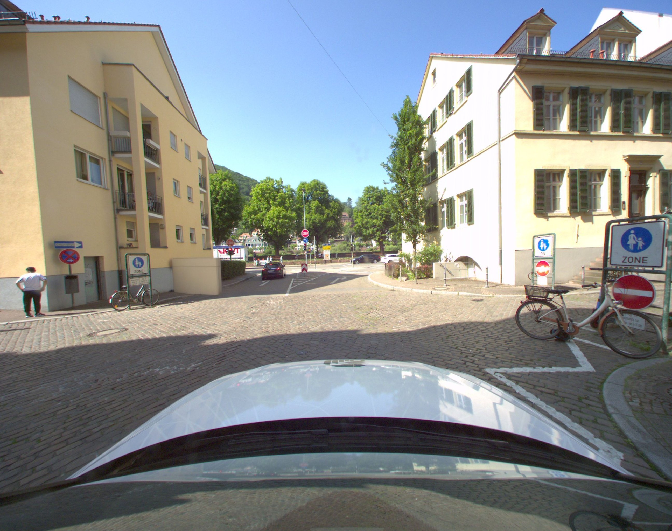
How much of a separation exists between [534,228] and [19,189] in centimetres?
1990

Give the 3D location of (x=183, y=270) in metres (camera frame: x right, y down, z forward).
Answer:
(-9.55, 0.41, 15.32)

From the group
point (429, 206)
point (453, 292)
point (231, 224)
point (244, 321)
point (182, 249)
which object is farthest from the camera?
point (231, 224)

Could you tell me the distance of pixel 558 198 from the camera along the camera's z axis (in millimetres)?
11277

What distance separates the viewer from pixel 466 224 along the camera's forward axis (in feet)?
45.6

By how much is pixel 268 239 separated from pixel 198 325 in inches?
1765

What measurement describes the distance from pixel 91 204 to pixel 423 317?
14.4 metres

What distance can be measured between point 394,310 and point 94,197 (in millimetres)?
13881

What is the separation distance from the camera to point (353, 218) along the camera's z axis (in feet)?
188

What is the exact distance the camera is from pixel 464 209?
14.3 m

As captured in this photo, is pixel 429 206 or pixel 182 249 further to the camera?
pixel 429 206

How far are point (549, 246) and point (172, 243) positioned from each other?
1836 cm

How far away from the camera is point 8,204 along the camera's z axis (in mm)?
8991

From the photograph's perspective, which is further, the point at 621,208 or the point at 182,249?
the point at 182,249

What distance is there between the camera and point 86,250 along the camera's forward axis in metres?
10.6

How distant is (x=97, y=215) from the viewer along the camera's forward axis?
11.4 metres

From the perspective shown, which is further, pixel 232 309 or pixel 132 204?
pixel 132 204

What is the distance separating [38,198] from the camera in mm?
9079

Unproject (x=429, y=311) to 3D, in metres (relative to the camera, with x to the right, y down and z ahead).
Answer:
(2.43, 1.28, 6.90)

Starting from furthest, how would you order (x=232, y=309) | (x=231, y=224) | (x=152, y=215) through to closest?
(x=231, y=224) > (x=152, y=215) > (x=232, y=309)

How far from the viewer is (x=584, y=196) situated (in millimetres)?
10825

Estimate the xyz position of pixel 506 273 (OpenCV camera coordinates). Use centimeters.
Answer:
(742, 44, 1125)

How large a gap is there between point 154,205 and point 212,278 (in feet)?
24.9
